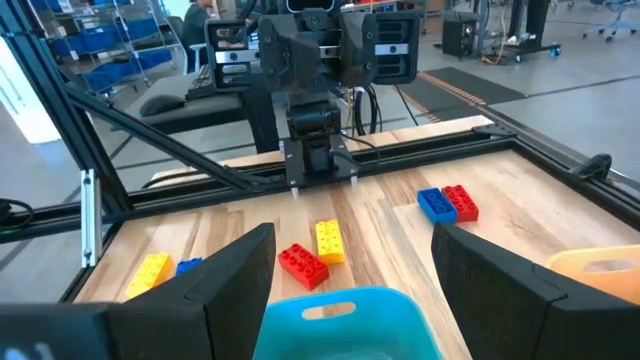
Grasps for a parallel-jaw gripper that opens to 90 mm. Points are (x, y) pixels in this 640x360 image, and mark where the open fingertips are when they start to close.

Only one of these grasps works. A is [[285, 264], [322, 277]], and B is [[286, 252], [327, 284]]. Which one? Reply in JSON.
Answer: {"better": "B", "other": "too_narrow"}

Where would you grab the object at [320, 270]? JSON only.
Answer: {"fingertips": [[276, 260], [332, 282]]}

